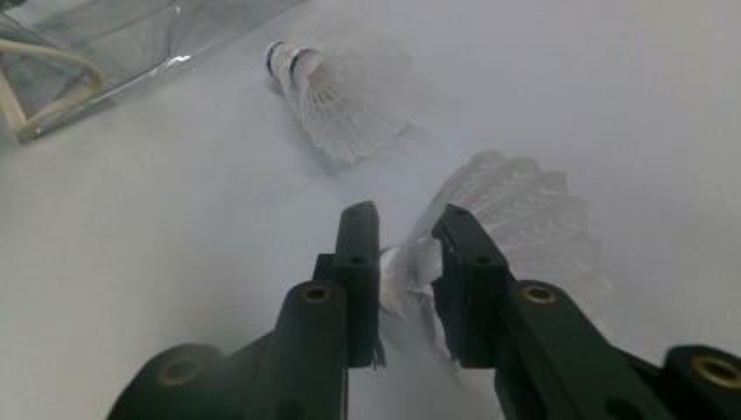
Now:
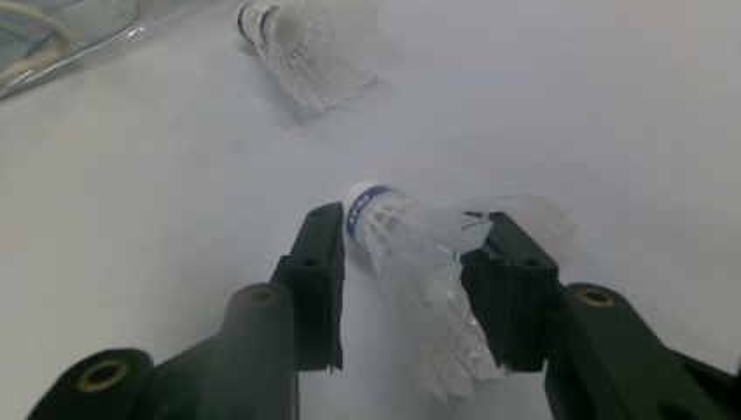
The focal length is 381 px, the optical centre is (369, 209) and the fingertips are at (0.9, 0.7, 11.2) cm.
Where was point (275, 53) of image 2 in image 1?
[305, 100]
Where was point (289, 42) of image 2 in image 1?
[318, 85]
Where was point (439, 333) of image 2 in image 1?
out of view
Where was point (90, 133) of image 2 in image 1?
[120, 177]
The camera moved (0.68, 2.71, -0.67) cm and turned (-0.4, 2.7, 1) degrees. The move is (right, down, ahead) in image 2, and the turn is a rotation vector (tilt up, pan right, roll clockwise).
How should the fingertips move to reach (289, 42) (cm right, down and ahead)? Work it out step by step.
Same point in image 1: (318, 85)
Lens distortion: small
With the camera's turn undone = (318, 85) rotated by (0.4, -2.7, -1) degrees = (297, 82)
Disparity in y = 82 − 42 = 40 px
Pixels from centre = 82 − 209 = -127 px
Depth = (focal length × move down − pixels from centre × move ahead) / disparity = (381 × 2.71 − (-127) × (-0.67)) / 40 = (1032.51 − 85.09) / 40 = 947.42 / 40 = 23.7 cm
Right of the camera = (x − centre x) × depth / focal length = (289 − 369) × 23.7 / 381 = -5.0 cm
Down from the camera = (y − centre y) × depth / focal length = (42 − 209) × 23.7 / 381 = -10.4 cm
From the fingertips = (right, down, depth) − fingertips = (-5.0, -10.4, 23.7) − (0.9, 0.7, 11.2) = (-5.9, -11.1, 12.5) cm
Between the fingers? no
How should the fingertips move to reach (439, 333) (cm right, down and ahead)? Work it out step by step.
Same point in image 1: out of view, so can't triangulate
Estimated depth ≈ 10.3 cm
Right of the camera = (x − centre x) × depth / focal length = (439 − 369) × 10.3 / 381 = 1.9 cm
Down from the camera = (y − centre y) × depth / focal length = (333 − 209) × 10.3 / 381 = 3.4 cm
From the fingertips = (right, down, depth) − fingertips = (1.9, 3.4, 10.3) − (0.9, 0.7, 11.2) = (1.0, 2.7, -0.9) cm
Between the fingers? no
